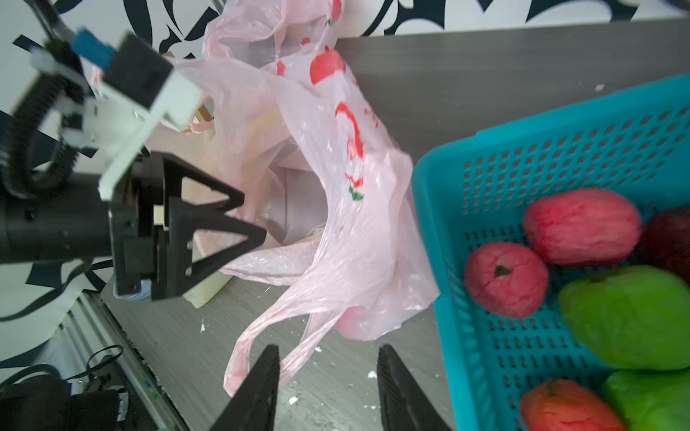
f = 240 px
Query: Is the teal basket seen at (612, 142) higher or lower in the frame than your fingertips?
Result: higher
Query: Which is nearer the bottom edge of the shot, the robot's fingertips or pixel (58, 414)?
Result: pixel (58, 414)
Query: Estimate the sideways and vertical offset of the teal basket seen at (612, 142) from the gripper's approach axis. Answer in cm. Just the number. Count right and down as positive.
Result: (22.7, -5.0)
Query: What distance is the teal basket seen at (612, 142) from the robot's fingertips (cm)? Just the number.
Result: 27.3
